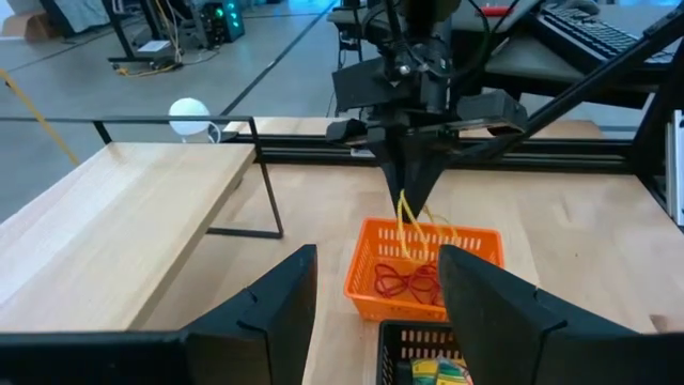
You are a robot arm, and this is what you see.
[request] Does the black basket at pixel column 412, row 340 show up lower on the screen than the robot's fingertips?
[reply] yes
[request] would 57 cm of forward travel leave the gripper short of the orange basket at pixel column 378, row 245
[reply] no
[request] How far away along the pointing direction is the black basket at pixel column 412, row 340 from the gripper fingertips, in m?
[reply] 0.16 m
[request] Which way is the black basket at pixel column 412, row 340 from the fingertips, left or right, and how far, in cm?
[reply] right 5 cm
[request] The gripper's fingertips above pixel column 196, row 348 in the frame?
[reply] yes
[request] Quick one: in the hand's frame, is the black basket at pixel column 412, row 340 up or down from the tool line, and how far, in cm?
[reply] down 18 cm
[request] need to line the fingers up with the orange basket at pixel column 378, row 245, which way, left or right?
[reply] right
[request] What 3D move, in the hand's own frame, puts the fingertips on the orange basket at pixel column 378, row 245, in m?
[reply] right 0.03 m, down 0.15 m, forward 0.28 m
